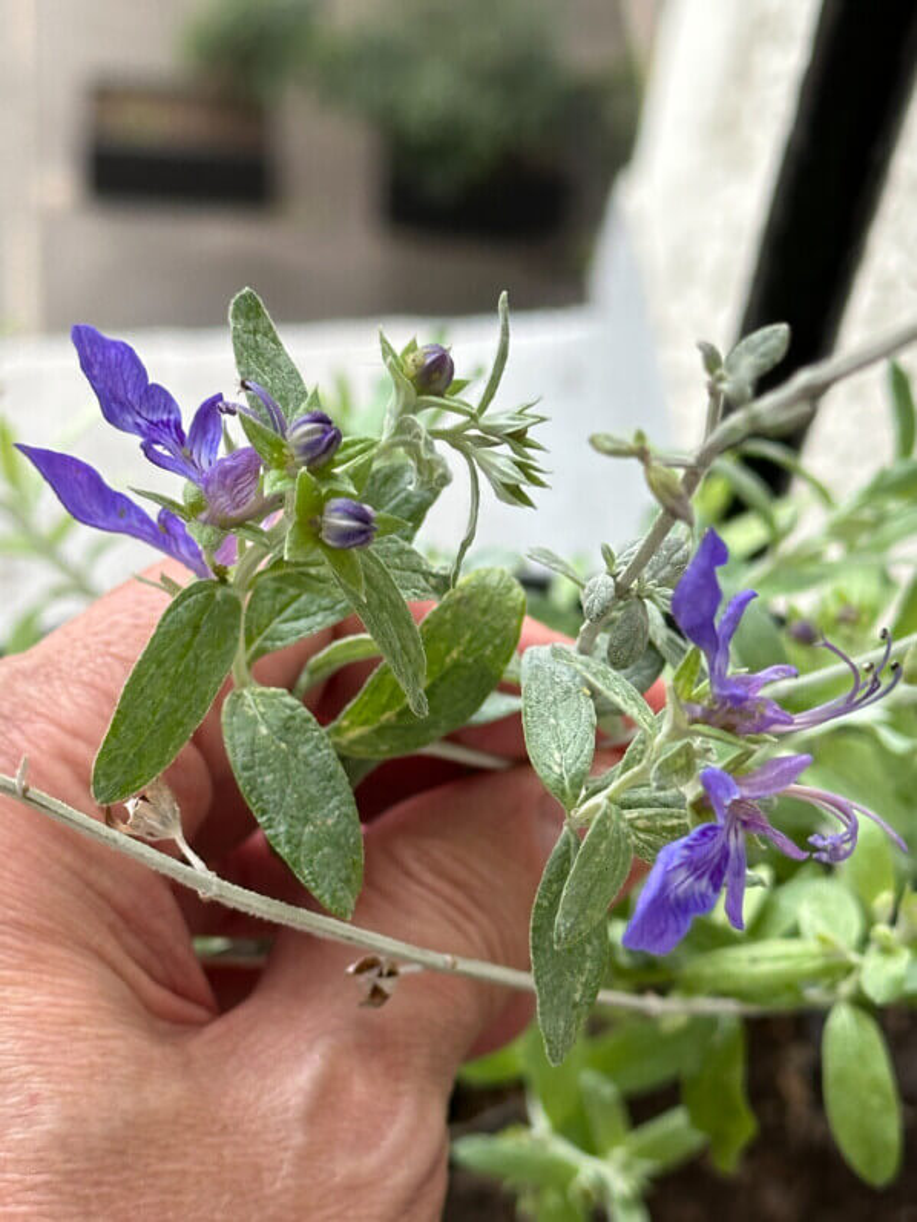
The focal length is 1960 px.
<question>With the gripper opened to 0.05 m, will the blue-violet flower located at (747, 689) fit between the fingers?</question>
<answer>yes</answer>
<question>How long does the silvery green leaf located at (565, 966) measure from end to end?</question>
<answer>0.031 m</answer>
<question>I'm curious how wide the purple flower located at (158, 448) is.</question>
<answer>0.024 m</answer>
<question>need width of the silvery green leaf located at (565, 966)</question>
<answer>0.009 m</answer>
